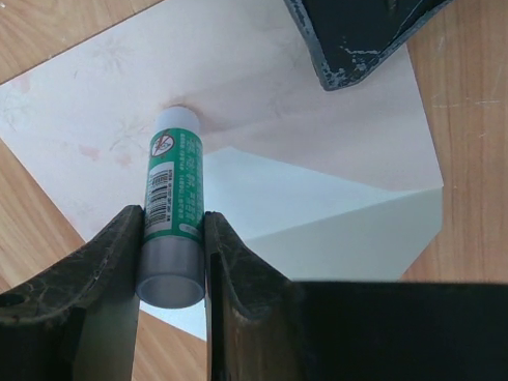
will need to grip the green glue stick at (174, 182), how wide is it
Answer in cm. Approximately 1.8 centimeters
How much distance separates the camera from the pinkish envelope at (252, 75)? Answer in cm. Approximately 16.4 centimeters
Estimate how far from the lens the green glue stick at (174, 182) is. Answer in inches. Approximately 5.5 inches
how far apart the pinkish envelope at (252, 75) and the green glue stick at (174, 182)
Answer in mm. Approximately 53 millimeters
